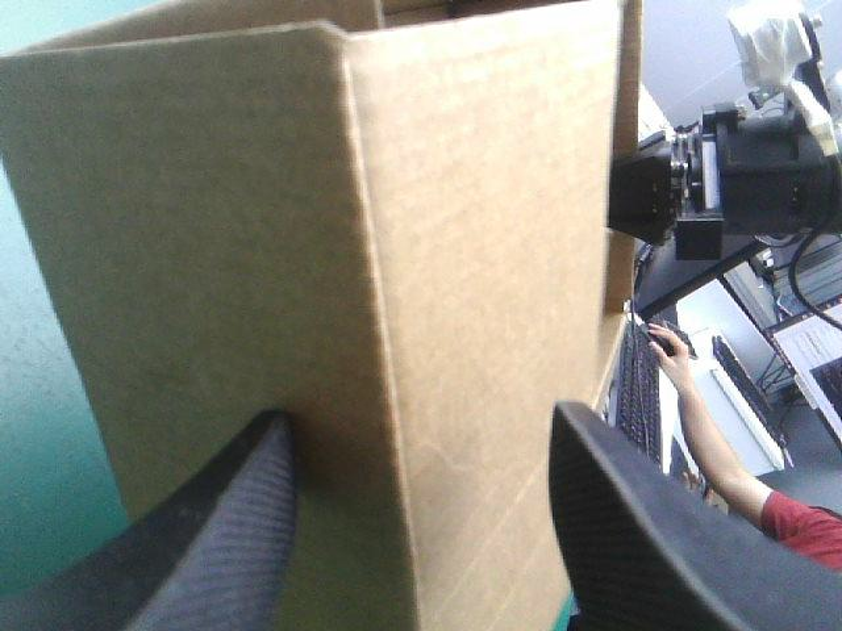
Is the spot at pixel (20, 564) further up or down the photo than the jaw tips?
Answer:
down
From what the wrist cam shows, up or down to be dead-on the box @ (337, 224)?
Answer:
up
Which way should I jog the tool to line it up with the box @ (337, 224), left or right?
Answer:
left
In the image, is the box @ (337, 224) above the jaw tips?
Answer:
yes
